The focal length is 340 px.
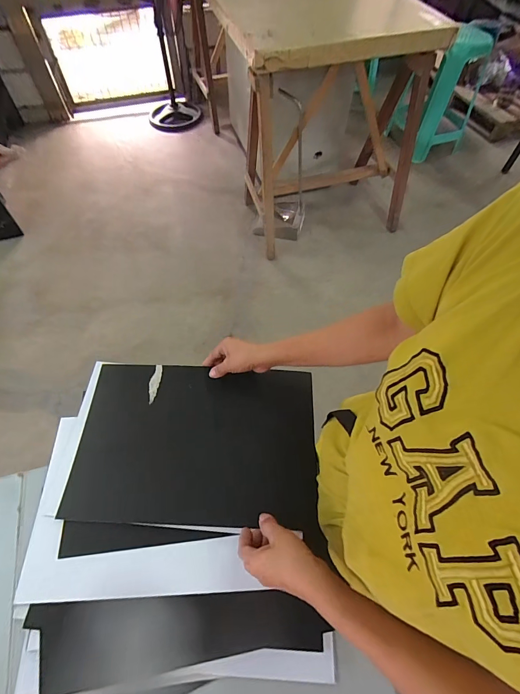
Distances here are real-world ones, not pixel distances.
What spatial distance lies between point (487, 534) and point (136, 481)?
475 millimetres

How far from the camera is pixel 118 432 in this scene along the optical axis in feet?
1.84

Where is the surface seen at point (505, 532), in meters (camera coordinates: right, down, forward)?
(0.146, 0.111, 0.207)

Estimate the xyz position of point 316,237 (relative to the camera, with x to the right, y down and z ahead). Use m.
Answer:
(0.327, -0.644, 2.034)

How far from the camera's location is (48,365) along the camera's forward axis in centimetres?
149.6

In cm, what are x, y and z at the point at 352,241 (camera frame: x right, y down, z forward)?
(56.1, -64.1, 211.5)

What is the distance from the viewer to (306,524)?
512 millimetres

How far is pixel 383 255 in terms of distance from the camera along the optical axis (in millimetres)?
2045

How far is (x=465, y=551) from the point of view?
0.22 metres

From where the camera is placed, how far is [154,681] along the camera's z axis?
0.42 metres

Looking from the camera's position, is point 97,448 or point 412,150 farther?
point 412,150

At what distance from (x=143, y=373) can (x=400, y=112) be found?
2458mm

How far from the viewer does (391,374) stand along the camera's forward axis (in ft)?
0.98

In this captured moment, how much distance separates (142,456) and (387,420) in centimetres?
41.6

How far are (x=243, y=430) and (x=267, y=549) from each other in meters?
0.22

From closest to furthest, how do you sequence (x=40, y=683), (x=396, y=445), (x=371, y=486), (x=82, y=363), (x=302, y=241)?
(x=396, y=445) → (x=371, y=486) → (x=40, y=683) → (x=82, y=363) → (x=302, y=241)

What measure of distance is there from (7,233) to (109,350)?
113.8cm

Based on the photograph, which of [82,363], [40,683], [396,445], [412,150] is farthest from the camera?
[412,150]

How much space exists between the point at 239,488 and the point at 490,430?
0.41 metres

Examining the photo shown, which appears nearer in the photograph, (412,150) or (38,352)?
(38,352)

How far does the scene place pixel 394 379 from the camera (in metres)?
0.29

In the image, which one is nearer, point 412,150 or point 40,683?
point 40,683

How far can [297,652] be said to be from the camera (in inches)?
16.93
